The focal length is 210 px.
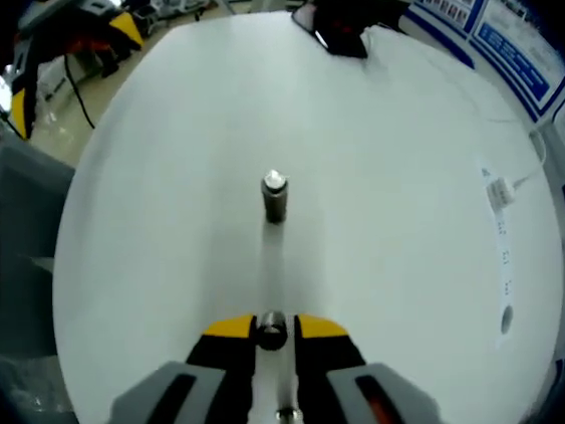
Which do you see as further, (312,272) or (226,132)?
(226,132)

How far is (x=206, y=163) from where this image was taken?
0.609 ft

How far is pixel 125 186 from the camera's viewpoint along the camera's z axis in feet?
0.579

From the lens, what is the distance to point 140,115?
0.215 m

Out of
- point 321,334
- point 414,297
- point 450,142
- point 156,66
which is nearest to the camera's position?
point 321,334

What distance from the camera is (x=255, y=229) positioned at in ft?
0.540

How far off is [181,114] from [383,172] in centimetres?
23.4

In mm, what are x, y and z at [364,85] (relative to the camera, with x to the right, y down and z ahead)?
(114, -174, 237)

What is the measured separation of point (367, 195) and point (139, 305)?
0.224 m

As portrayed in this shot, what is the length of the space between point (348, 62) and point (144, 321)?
16.38 inches

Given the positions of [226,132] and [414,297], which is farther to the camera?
[226,132]

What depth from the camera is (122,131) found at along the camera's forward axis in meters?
0.206

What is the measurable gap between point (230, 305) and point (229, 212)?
0.075 meters

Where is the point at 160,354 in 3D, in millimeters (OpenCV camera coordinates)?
(-102, 119, 124)

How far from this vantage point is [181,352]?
127mm

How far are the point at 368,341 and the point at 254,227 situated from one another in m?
0.132

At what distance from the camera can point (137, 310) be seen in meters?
0.136

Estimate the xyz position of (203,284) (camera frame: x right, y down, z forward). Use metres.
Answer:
(-0.061, 0.056, 0.148)

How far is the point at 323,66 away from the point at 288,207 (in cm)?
22.8

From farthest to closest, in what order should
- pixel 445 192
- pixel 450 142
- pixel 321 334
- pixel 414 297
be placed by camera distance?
pixel 450 142, pixel 445 192, pixel 414 297, pixel 321 334

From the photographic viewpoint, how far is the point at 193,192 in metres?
0.175

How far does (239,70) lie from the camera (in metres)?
0.242

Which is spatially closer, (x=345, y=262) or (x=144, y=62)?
(x=345, y=262)
